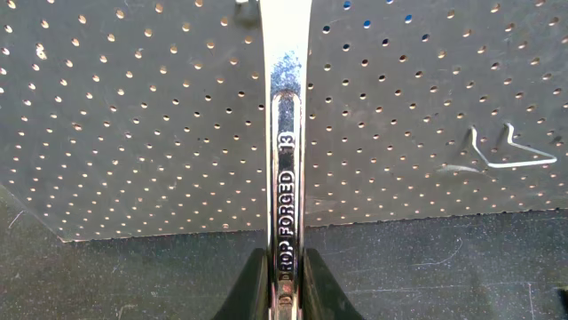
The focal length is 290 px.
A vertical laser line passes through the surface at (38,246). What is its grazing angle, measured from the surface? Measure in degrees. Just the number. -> 90
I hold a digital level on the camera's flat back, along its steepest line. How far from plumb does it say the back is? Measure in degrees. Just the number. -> 51
